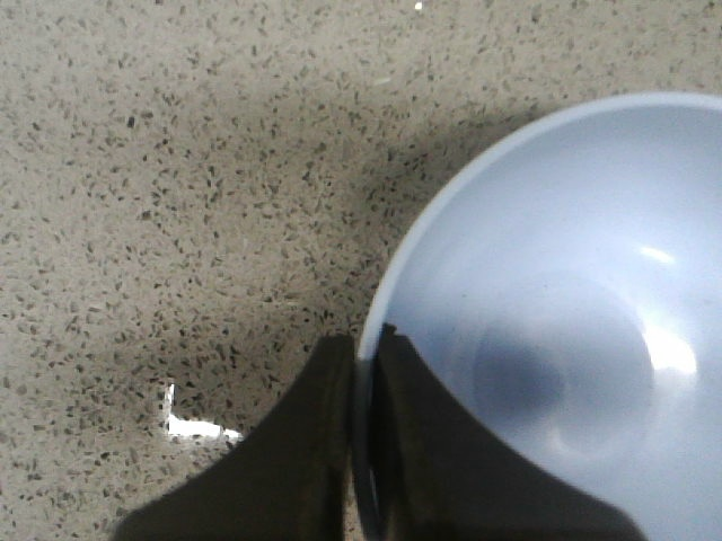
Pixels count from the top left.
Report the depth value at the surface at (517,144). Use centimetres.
12 centimetres.
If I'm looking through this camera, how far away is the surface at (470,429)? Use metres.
0.08 metres.
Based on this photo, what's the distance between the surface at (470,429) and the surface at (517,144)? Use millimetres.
65 millimetres.
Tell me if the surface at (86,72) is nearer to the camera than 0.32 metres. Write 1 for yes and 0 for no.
1
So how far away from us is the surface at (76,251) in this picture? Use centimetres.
16 centimetres.
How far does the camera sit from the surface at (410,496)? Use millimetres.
66 millimetres.
